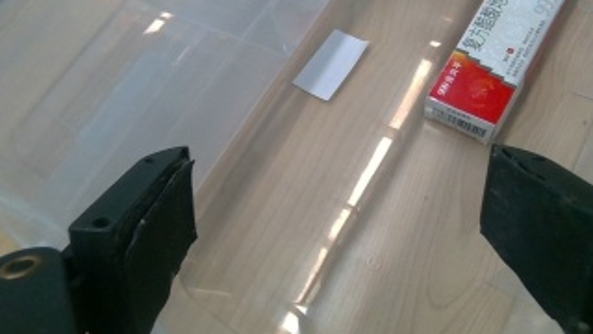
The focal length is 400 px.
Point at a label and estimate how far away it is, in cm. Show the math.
Pixel: (330, 64)
Opposite edges: (309, 93), (351, 36)
Span in pixels = √((351 − 309)² + (93 − 36)²) = 71 px
True span ≈ 5.1 cm
Distance from the camera = focal length × true span / span in pixels = 400 × 5.1 / 71 = 28.7 cm
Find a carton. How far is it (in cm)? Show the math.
Pixel: (512, 30)
Opposite edges: (476, 10), (540, 44)
Span in pixels = √((540 − 476)² + (44 − 10)²) = 72 px
True span ≈ 4.0 cm
Distance from the camera = focal length × true span / span in pixels = 400 × 4.0 / 72 = 22.2 cm
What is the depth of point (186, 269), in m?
0.244
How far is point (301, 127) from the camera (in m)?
0.265
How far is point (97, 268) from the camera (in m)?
0.066
